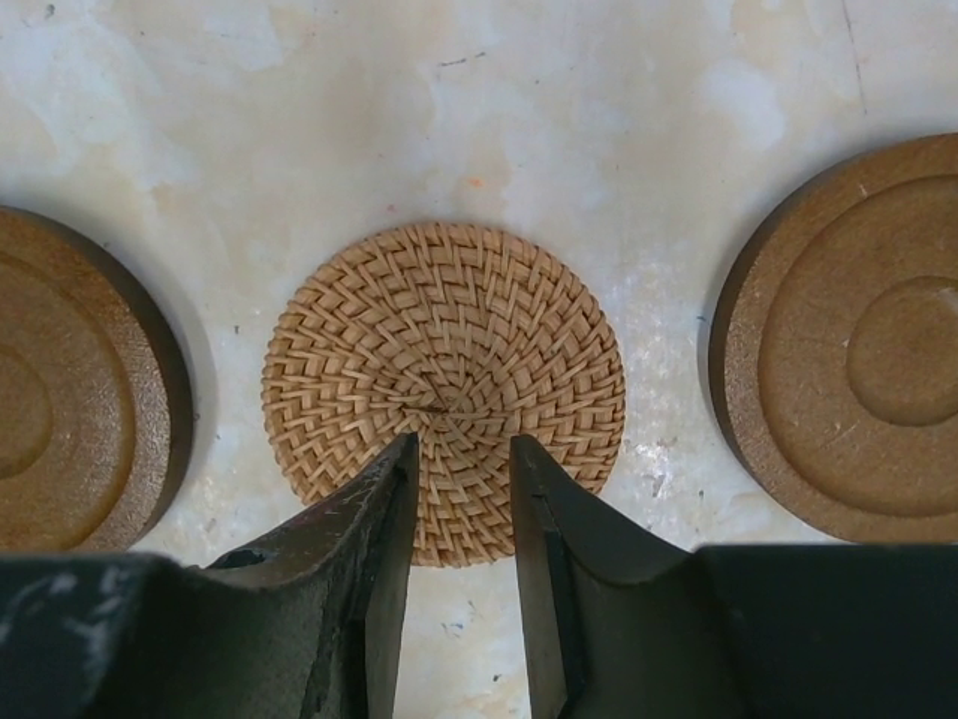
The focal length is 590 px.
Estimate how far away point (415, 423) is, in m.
0.160
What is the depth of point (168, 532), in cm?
17.3
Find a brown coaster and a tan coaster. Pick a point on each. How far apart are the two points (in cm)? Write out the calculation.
Brown coaster: at (833, 352), depth: about 15.3 cm
Tan coaster: at (457, 336), depth: about 15.7 cm
Difference across the image: about 9.9 cm
Depth difference = 15.7 - 15.3 = 0.4 cm
Distance = sqrt(difference across the image^2 + depth difference^2) = sqrt(9.9^2 + 0.4^2) = 9.9 cm
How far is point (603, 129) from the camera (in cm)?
15.0
